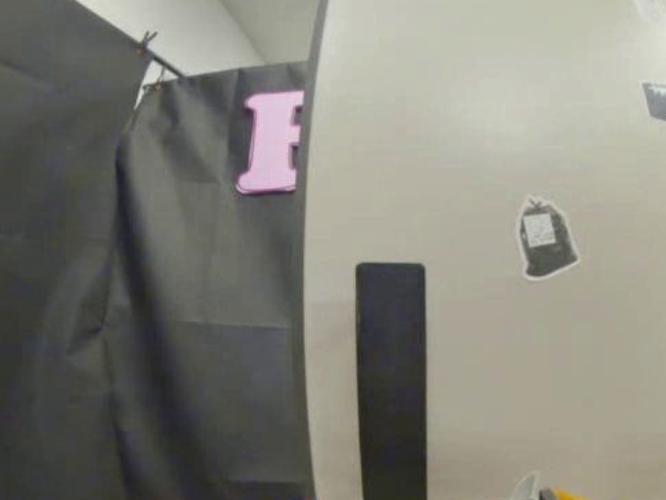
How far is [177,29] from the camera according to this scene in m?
1.830

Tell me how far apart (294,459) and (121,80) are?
4.054 feet

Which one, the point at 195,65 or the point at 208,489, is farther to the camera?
the point at 195,65

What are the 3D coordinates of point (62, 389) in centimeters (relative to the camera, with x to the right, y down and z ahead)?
(-62.4, 32.9, 80.3)

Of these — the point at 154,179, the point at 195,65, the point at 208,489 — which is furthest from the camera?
the point at 195,65

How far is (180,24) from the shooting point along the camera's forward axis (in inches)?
72.81

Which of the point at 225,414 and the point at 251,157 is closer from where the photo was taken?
the point at 225,414

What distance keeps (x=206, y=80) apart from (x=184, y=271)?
2.206ft

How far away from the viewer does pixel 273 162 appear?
1094 mm

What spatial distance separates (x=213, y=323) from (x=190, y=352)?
94mm

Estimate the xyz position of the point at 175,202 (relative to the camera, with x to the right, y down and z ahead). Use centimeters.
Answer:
(-40.6, -13.8, 106.8)

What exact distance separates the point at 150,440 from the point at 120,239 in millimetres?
558

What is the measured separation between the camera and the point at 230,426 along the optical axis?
0.892 meters

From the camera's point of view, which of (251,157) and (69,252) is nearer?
(69,252)

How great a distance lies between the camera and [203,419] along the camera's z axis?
899 millimetres

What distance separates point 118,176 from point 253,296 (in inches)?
21.40

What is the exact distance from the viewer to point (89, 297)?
3.096 ft

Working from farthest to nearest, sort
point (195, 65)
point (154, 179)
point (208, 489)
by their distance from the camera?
point (195, 65), point (154, 179), point (208, 489)

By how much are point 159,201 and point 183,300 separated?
0.299 metres

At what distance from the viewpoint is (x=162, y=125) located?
1164 mm

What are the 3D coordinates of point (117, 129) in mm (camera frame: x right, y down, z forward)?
(-625, -385, 1102)

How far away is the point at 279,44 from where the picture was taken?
109.22 inches

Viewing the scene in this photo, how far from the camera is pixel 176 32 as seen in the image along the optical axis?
5.993 ft
